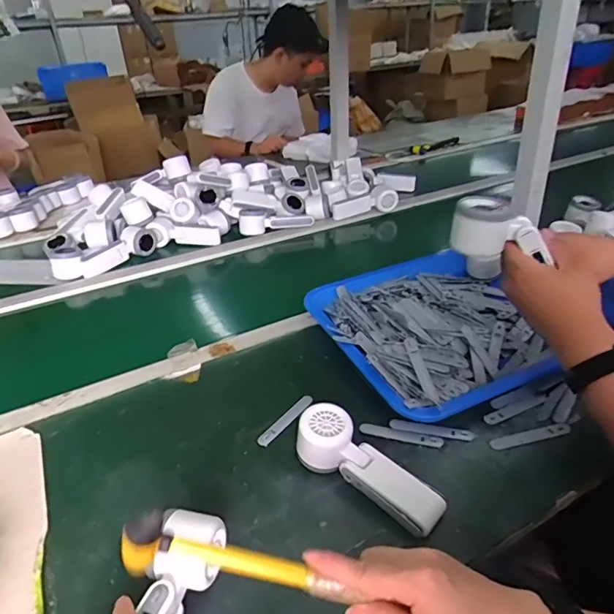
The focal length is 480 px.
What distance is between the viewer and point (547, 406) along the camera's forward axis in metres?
0.59

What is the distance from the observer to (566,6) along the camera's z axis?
2.386 feet

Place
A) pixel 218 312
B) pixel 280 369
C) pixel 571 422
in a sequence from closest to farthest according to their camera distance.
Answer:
pixel 571 422, pixel 280 369, pixel 218 312

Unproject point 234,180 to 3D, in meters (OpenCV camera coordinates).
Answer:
(-0.180, -0.314, 1.178)

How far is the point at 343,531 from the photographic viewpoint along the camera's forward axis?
466mm

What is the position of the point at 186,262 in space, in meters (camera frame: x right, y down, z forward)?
(-0.258, -0.095, 1.023)

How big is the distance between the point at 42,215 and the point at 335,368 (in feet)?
3.26

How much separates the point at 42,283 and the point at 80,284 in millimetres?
76

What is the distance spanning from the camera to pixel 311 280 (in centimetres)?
119.7

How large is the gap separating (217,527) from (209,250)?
0.70 meters

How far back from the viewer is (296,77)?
190.1cm

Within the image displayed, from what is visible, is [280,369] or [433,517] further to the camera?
[280,369]

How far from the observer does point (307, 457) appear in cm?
51.1

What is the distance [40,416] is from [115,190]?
2.031 feet

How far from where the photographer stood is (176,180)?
1.13 metres

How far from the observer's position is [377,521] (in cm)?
46.8

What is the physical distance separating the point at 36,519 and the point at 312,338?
414 millimetres

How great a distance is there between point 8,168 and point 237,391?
130.5cm

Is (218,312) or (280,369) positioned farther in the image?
(218,312)

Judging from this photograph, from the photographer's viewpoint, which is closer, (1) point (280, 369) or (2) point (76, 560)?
(2) point (76, 560)

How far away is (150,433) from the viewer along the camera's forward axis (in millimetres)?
583

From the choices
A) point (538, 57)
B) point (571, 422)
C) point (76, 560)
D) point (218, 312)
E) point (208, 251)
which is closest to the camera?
point (76, 560)

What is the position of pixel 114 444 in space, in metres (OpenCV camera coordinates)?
(-0.231, 0.165, 0.570)
